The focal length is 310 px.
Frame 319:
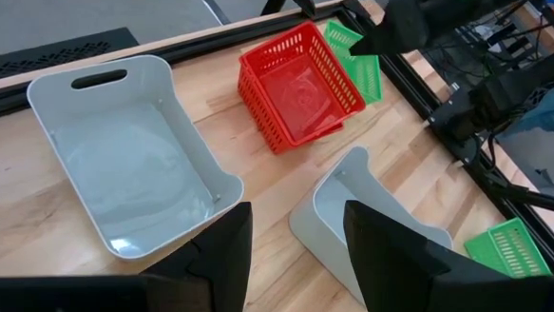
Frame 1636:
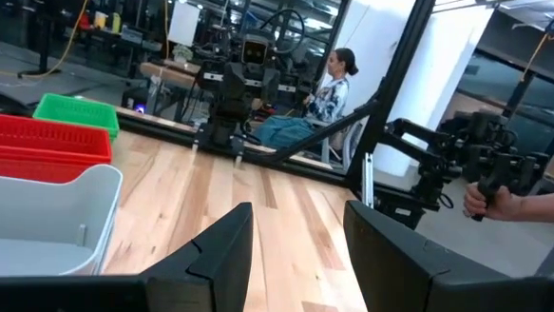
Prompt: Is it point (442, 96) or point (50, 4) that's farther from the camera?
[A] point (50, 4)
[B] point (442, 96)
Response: B

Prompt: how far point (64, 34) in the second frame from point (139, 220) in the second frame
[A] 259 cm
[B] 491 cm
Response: B

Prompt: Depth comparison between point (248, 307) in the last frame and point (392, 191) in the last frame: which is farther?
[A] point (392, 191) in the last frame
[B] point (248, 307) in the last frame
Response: A

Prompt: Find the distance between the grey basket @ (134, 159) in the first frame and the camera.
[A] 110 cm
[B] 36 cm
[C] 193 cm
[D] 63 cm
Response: B

